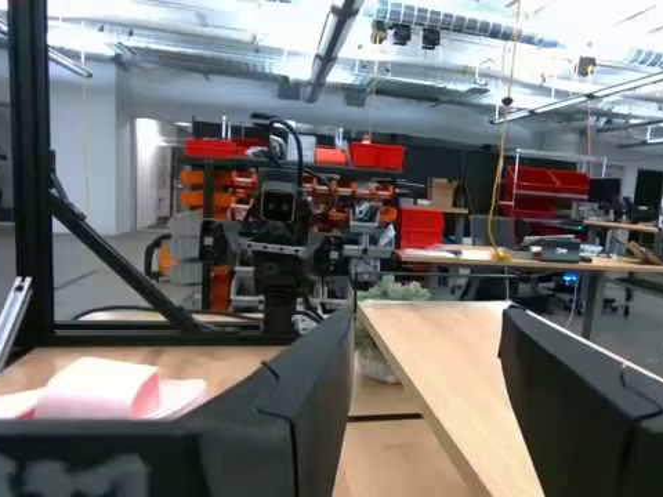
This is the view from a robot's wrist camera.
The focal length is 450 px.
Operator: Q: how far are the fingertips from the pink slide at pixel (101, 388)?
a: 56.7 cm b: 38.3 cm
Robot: b
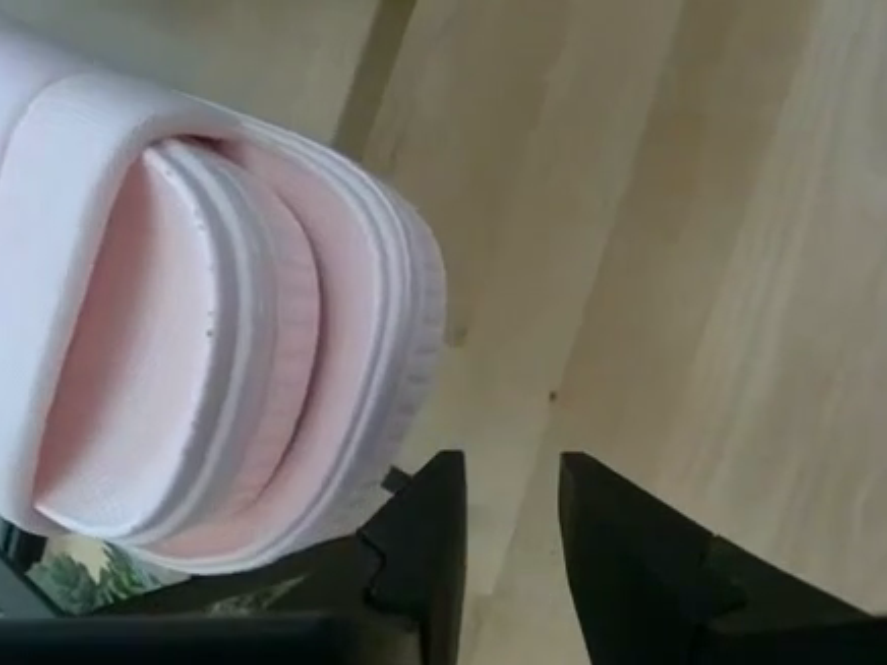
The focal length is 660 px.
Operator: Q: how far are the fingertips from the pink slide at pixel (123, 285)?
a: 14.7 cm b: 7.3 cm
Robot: b
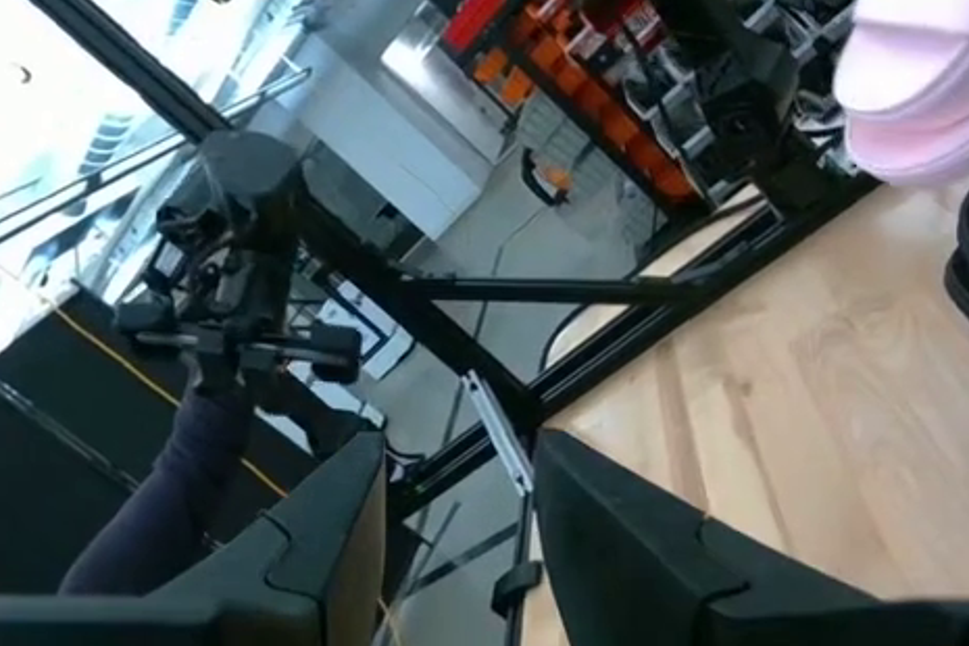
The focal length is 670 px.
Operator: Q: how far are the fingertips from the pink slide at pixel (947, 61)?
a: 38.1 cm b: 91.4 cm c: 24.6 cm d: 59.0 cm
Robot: c
